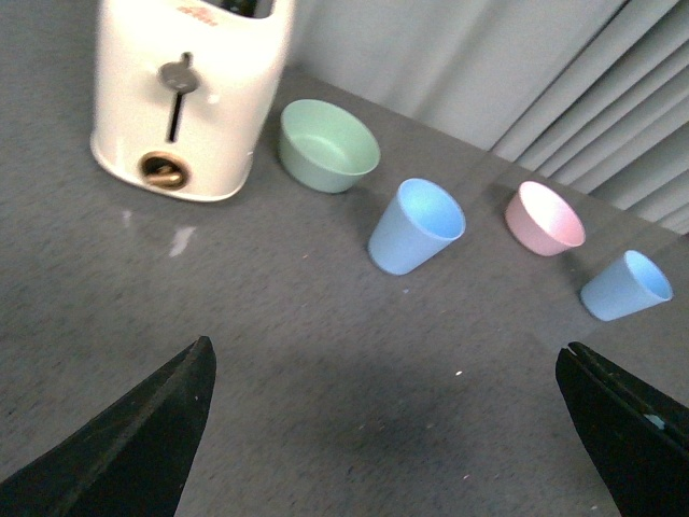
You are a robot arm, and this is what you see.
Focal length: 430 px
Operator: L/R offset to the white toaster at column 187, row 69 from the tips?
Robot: Left: 10.6 cm.
